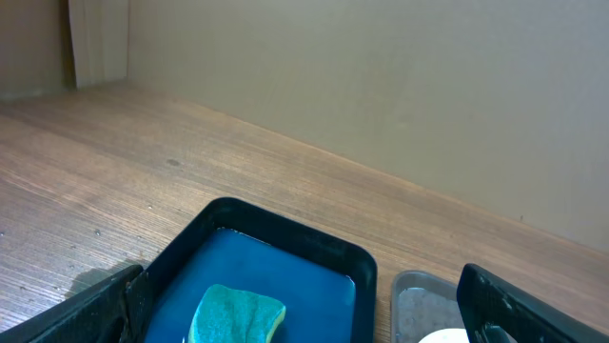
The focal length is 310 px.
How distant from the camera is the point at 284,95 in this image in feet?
1.985

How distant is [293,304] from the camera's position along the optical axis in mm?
295

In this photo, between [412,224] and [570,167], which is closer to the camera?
[412,224]

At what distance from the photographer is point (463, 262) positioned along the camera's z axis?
0.434m

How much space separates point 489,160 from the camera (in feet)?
1.853

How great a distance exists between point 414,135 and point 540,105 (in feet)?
0.664

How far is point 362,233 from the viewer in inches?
16.83

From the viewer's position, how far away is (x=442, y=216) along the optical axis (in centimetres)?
53.2

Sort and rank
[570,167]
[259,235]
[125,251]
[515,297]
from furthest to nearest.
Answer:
[570,167], [259,235], [125,251], [515,297]

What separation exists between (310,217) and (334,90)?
26.6 cm

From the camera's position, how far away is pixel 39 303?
0.767 feet

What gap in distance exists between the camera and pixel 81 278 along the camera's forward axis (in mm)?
259

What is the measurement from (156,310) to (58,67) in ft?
1.695

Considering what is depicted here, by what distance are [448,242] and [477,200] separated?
18.7 centimetres

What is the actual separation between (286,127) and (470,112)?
0.341 metres

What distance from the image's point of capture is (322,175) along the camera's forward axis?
1.768 feet

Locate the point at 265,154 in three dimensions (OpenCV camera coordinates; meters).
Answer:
(-0.071, -0.031, 0.548)

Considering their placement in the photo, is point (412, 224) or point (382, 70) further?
point (382, 70)

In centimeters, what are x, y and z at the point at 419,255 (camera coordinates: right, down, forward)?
(15.6, 11.4, 42.0)

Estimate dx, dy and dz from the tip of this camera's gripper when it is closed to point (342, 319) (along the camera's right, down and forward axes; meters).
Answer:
(0.036, 0.107, 0.199)

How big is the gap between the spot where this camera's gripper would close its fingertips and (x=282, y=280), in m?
0.234

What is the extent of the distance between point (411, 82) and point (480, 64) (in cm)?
10.9

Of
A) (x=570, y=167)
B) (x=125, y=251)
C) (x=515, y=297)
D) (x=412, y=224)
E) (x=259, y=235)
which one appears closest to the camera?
(x=515, y=297)

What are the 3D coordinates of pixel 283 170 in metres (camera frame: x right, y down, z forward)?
(-0.037, -0.004, 0.522)

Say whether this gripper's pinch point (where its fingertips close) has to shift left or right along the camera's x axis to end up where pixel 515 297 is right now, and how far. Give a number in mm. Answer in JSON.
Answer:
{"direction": "right", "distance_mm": 50}

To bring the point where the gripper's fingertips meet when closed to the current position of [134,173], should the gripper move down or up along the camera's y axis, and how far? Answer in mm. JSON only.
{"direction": "up", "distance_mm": 32}

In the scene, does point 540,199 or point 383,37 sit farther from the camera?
point 540,199
